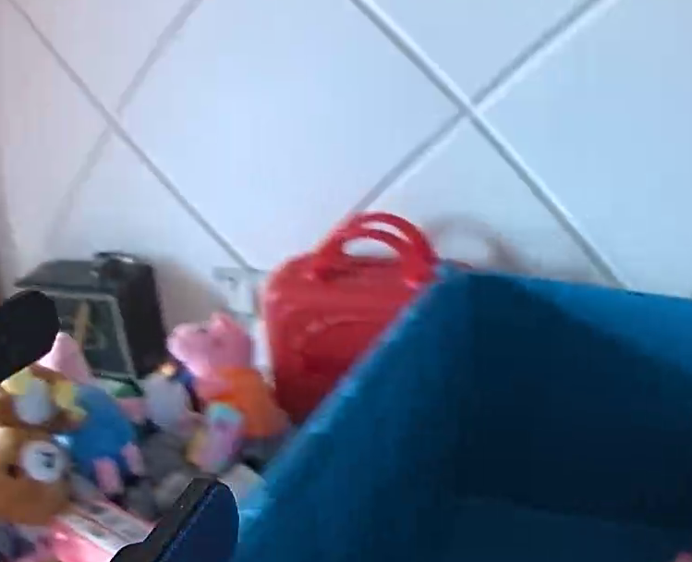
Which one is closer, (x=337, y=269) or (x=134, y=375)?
(x=337, y=269)

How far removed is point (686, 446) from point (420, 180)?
19.29 inches

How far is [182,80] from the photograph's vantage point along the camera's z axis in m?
0.834

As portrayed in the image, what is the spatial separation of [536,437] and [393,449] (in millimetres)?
253

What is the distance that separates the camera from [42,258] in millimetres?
1062

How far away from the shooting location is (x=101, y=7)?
2.717ft

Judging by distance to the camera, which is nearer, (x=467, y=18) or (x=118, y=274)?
(x=467, y=18)

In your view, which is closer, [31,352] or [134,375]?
[31,352]

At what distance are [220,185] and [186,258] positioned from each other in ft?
0.494

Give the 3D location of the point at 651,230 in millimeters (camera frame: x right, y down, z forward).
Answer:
(415, -75, 699)

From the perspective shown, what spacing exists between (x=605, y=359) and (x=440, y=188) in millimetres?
349

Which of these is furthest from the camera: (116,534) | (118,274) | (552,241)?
(118,274)

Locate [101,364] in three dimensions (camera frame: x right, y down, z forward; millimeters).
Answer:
(-446, 140, 952)

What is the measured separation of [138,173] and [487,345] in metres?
0.658

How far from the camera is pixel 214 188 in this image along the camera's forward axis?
88.4cm

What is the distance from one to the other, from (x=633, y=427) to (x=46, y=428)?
0.630 m

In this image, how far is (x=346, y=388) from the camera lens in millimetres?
370

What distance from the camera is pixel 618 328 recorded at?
0.514m

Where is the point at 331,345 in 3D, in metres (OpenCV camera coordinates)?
(-0.020, 0.081, 0.725)

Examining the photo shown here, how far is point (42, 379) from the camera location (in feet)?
1.791

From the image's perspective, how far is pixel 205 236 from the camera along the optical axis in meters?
0.923

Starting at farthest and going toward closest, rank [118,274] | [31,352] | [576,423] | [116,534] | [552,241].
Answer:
[118,274] > [552,241] > [576,423] > [116,534] > [31,352]

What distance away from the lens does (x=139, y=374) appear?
3.106 feet
